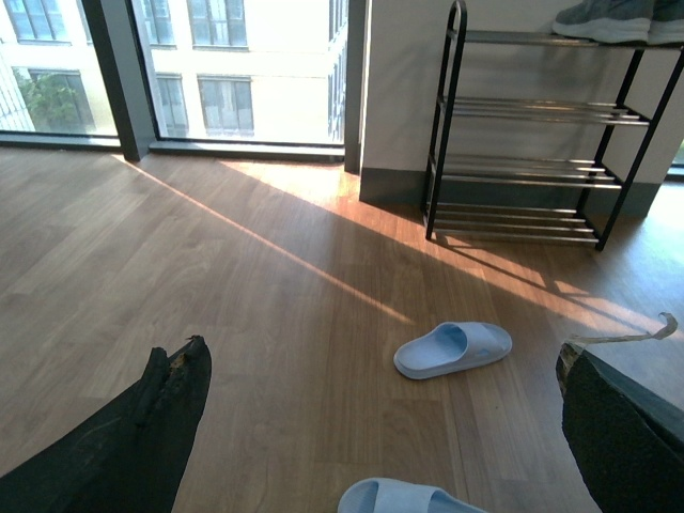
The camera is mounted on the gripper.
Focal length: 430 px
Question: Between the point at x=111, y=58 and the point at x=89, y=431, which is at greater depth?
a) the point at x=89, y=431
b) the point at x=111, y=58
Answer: b) the point at x=111, y=58

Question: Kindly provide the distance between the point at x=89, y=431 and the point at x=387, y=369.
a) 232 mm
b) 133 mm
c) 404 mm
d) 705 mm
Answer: d) 705 mm

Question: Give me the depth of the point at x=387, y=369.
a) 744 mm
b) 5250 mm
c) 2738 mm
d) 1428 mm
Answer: a) 744 mm

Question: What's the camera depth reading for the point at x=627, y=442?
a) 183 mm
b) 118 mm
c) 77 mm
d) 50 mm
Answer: c) 77 mm

